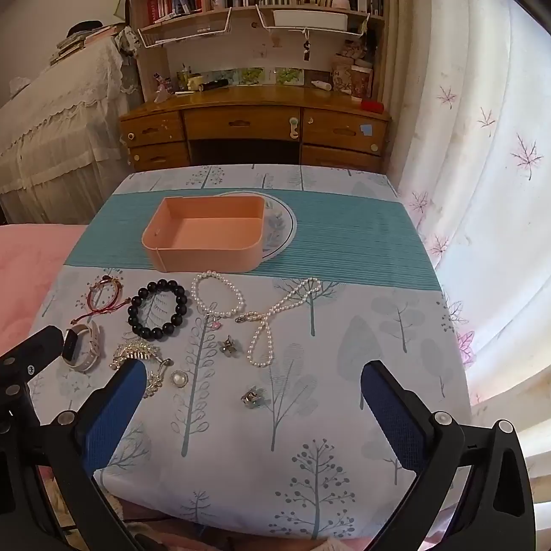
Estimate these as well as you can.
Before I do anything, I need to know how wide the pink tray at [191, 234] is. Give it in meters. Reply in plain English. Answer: Close to 0.188 m.
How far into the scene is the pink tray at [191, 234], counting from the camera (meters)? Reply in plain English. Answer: It's 0.424 m away.
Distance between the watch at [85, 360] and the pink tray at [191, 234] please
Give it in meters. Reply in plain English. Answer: Straight line: 0.262 m.
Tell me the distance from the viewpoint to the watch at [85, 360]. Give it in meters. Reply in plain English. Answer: Its depth is about 0.276 m.
